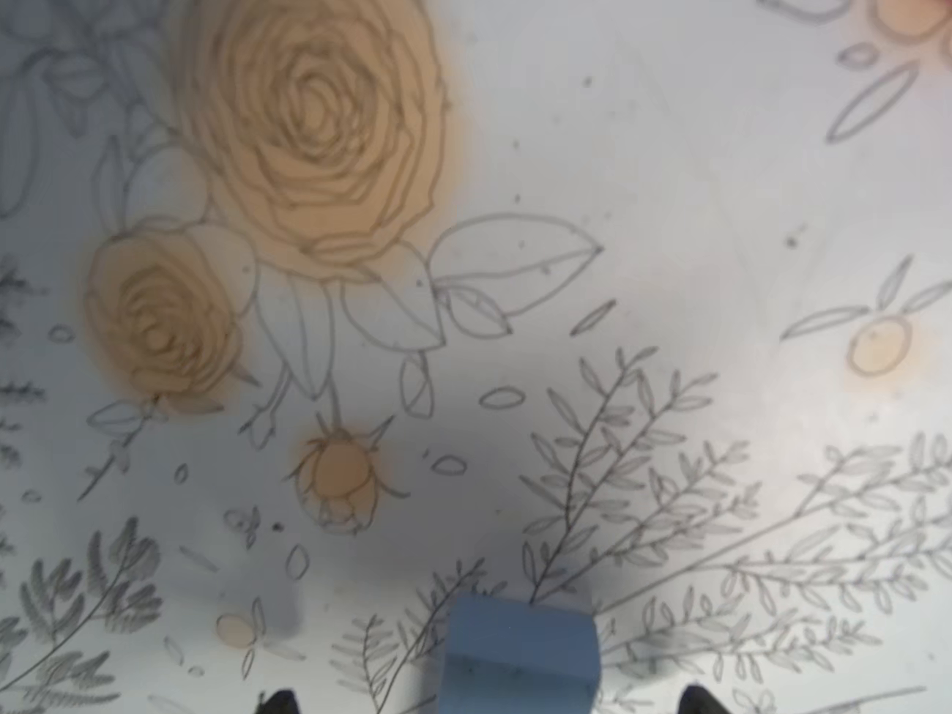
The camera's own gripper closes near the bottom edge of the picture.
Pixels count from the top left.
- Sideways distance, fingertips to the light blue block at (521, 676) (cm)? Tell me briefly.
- Close to 0.7 cm to the right.
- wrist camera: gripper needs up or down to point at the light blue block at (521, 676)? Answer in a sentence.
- Go up to aim at the light blue block at (521, 676).
